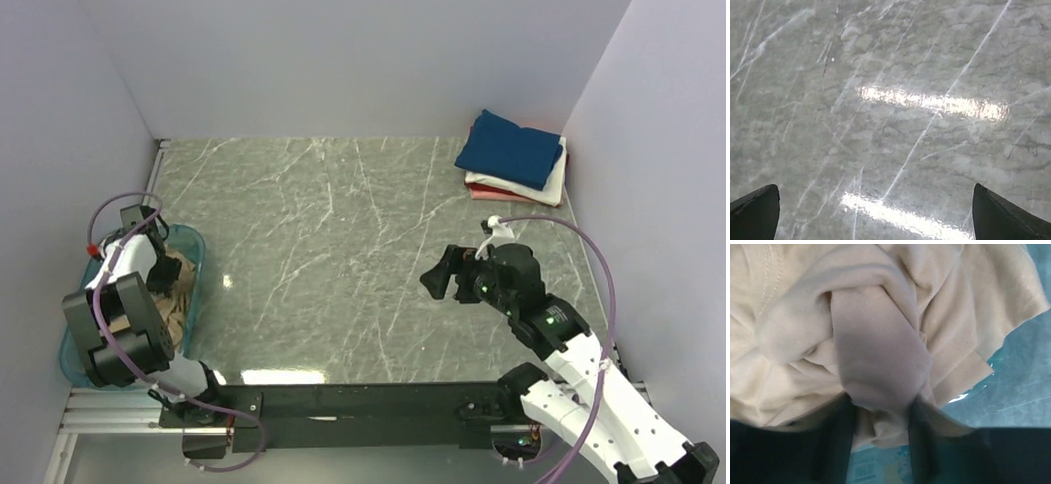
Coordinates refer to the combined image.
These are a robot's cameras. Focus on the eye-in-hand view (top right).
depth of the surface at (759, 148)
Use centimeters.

~42.2 centimeters

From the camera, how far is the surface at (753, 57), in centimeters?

~44.8 centimeters

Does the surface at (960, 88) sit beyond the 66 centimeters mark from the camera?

no

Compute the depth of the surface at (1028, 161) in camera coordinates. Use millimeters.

~272 millimeters

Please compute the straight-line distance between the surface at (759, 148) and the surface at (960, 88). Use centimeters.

~26.1 centimeters

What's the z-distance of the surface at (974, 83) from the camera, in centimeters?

~30.3 centimeters

